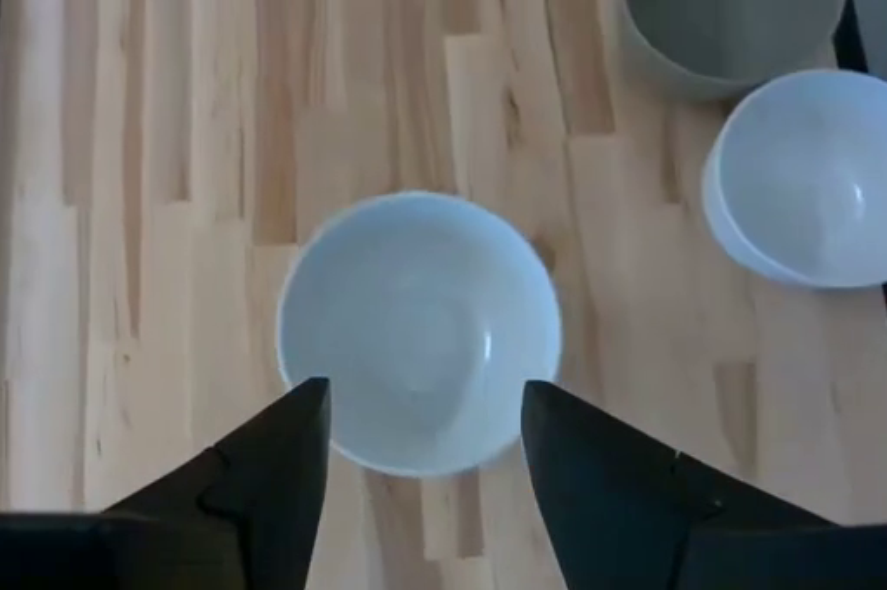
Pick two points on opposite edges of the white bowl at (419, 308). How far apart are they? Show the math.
Actual size ≈ 15.6 cm
Edge pixels: (347, 455), (487, 211)
Apparent size = √((487 − 347)² + (455 − 211)²) = 281 px
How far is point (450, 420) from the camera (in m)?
0.349
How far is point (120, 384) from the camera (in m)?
0.456
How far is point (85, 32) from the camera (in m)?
0.512
